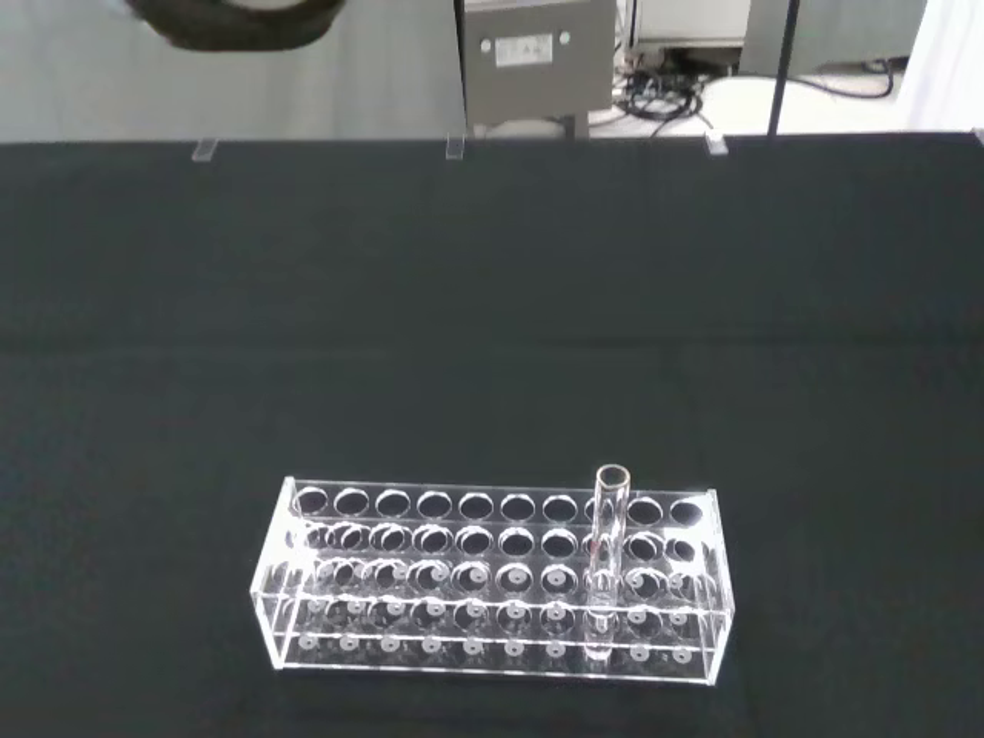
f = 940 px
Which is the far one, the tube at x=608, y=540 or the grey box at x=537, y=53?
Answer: The grey box is further away.
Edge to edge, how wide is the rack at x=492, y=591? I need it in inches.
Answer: roughly 4.1 in
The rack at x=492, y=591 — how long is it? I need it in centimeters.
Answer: Approximately 24.7 cm.
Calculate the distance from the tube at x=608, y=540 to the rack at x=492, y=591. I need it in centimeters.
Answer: It comes to 7.4 cm.
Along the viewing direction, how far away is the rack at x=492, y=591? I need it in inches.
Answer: Looks like 20.0 in.
